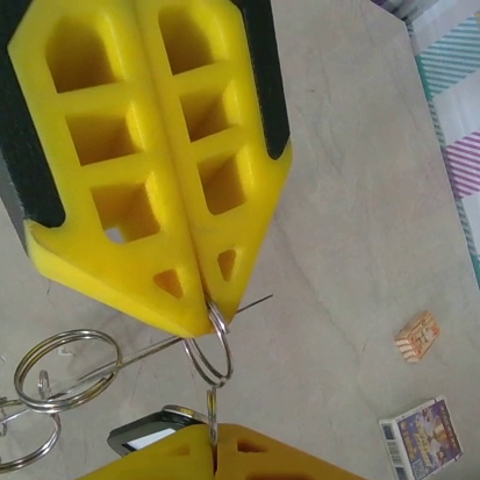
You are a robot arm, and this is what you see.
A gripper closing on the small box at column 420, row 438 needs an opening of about 5.8 centimeters.
